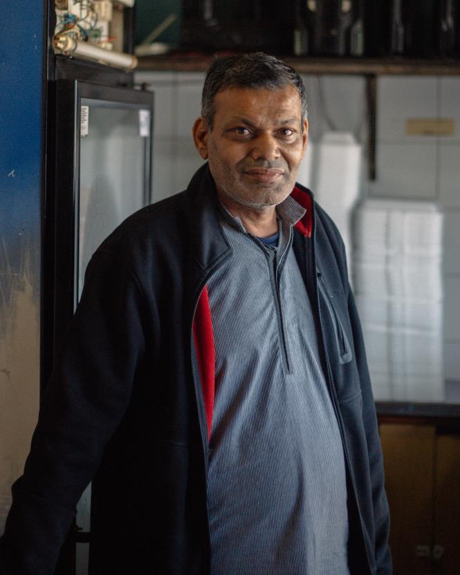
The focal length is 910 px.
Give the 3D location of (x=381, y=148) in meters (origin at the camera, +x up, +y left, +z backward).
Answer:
(0.49, -0.53, -3.17)

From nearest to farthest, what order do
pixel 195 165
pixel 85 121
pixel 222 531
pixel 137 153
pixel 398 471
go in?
pixel 222 531 < pixel 85 121 < pixel 137 153 < pixel 398 471 < pixel 195 165

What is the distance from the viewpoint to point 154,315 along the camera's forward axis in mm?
1461

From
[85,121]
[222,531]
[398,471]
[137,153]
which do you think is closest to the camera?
[222,531]

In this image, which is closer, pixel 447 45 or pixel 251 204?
pixel 251 204

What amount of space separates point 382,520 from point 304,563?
307 millimetres

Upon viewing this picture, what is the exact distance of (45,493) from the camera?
143 cm

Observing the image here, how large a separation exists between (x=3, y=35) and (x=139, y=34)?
5.52 feet

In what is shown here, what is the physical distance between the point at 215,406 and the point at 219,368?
6 cm

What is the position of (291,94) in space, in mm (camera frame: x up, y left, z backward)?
(334, -106, -1552)

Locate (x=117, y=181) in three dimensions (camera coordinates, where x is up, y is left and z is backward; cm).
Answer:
(25, 27, -215)

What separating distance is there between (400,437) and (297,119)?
1452 millimetres

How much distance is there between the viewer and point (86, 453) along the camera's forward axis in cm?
145

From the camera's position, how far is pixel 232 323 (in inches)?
59.6

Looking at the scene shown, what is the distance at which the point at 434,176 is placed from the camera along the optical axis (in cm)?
316

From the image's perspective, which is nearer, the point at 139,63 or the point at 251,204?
the point at 251,204

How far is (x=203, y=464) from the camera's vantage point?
145 centimetres

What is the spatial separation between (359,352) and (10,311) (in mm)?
669

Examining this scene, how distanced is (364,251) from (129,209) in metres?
1.07

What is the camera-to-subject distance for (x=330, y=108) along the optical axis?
10.4 ft

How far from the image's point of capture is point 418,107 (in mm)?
3135

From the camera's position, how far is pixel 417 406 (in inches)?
112
